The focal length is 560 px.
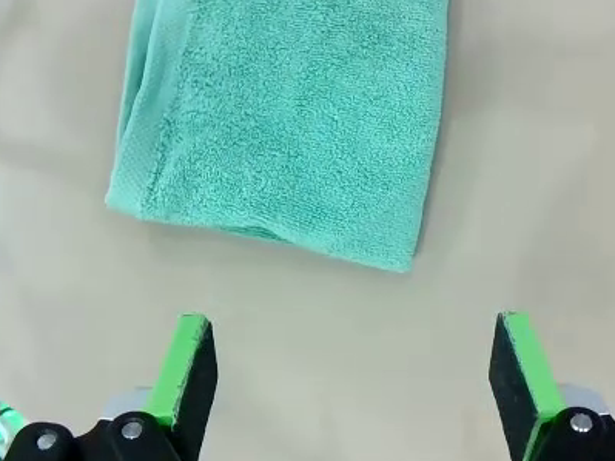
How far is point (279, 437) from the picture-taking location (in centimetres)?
36.2

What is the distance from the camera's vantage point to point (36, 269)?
15.69 inches

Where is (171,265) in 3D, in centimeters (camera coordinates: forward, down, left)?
(35.6, 2.4, 8.8)

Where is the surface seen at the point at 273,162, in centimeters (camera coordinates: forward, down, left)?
(29.0, -3.5, 1.8)

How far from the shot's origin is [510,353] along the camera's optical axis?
134 mm

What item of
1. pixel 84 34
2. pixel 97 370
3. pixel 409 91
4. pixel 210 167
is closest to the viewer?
pixel 409 91

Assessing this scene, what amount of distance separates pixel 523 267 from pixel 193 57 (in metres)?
0.214

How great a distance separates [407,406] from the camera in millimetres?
327

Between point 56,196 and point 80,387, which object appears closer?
point 56,196

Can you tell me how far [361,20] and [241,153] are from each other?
3.67 inches

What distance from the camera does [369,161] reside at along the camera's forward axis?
285 mm

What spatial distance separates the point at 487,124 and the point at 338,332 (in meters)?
0.148

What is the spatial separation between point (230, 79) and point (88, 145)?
12.8 centimetres

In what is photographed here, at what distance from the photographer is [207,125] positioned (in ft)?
0.957

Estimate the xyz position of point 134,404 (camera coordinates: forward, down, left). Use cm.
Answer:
(11.7, 3.9, 3.9)

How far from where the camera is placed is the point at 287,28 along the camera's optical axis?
0.920 feet

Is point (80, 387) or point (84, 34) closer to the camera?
point (84, 34)

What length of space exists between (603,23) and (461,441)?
256 millimetres

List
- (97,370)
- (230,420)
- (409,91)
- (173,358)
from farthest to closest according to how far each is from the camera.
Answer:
(97,370) → (230,420) → (409,91) → (173,358)

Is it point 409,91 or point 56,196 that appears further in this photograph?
point 56,196

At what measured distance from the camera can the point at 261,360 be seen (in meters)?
0.351

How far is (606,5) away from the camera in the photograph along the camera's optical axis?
0.242 metres

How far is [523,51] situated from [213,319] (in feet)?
0.807
